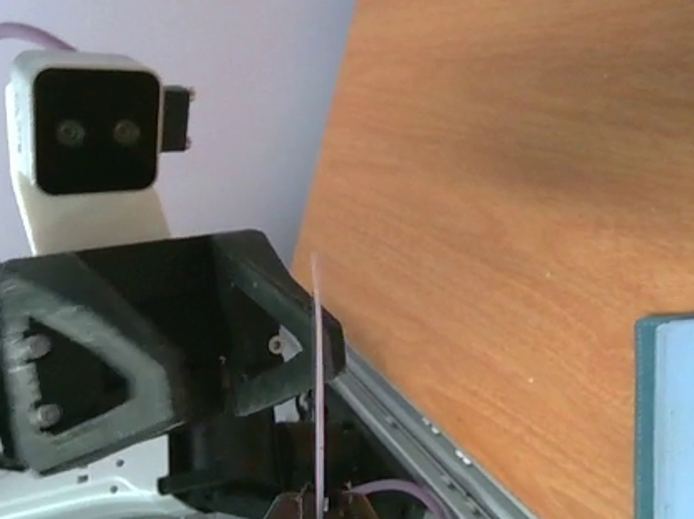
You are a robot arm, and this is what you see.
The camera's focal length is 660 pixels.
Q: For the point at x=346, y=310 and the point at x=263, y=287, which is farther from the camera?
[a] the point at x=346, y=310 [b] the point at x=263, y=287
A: a
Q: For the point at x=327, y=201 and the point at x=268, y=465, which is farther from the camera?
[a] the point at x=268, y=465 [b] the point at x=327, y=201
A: b
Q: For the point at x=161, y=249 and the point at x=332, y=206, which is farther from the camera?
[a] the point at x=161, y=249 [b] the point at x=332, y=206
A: b
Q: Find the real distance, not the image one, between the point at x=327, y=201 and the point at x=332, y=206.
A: 1.6 cm
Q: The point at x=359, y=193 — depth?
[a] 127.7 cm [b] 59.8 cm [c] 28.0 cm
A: b
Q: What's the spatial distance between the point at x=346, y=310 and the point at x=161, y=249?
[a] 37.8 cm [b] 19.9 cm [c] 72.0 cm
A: a
